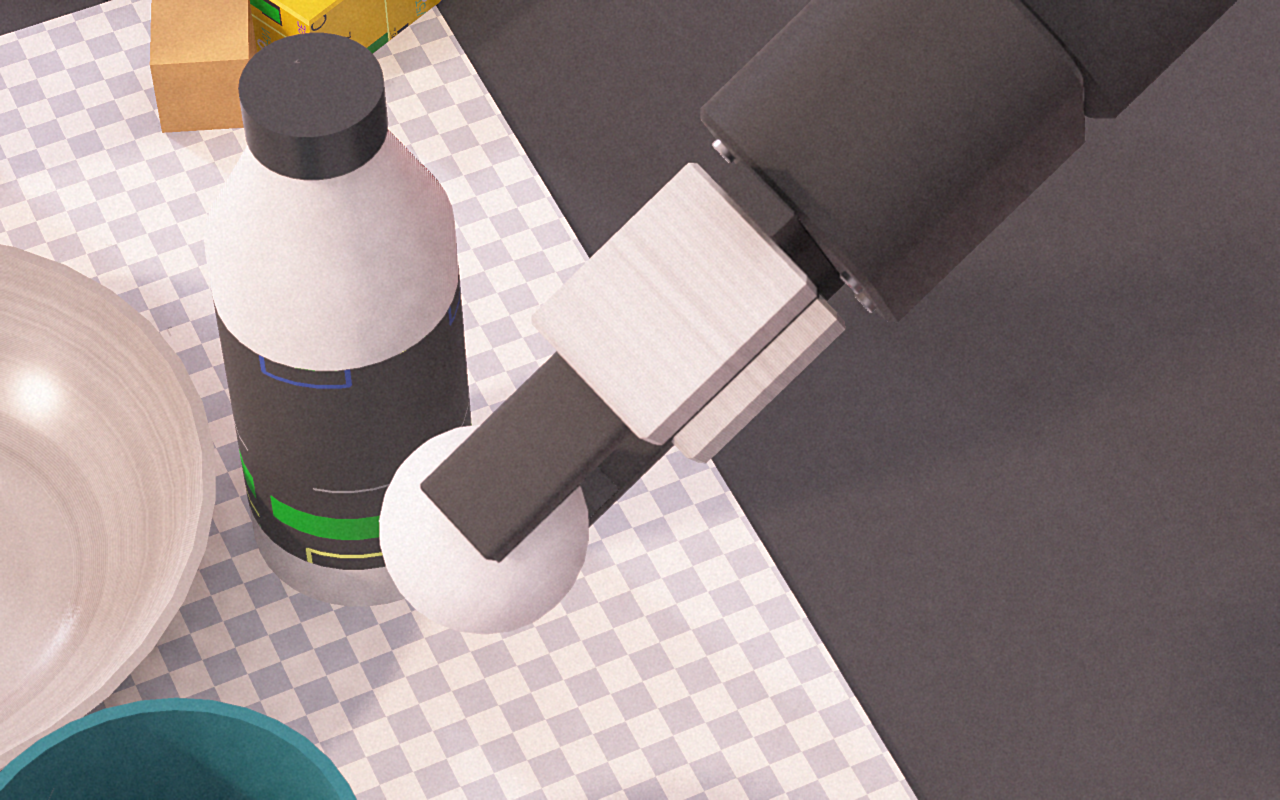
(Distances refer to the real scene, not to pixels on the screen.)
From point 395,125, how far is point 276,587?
0.152 meters

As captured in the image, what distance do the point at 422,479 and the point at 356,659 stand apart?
0.530 feet

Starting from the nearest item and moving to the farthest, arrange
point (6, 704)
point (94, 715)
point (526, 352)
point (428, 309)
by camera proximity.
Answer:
point (94, 715), point (428, 309), point (6, 704), point (526, 352)

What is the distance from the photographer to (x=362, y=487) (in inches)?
28.45

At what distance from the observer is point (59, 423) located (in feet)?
2.556

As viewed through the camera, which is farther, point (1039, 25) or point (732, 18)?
point (732, 18)

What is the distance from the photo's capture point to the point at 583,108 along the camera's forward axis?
86.3cm

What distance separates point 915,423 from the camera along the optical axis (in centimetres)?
79.4

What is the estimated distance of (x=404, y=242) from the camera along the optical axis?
0.678 metres

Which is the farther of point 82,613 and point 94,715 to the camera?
point 82,613

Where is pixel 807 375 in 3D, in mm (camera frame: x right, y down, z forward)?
(42, -6, 804)

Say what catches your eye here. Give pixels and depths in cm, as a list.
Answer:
- bottle (332,312): 67.7 cm

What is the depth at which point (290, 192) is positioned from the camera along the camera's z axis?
2.185ft

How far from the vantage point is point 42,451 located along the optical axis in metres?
0.779

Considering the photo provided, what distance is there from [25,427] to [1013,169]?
299mm

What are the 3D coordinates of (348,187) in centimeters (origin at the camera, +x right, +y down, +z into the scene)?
(-6.1, -4.4, 66.6)

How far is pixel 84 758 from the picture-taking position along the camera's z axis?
653 mm

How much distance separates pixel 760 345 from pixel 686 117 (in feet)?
0.949
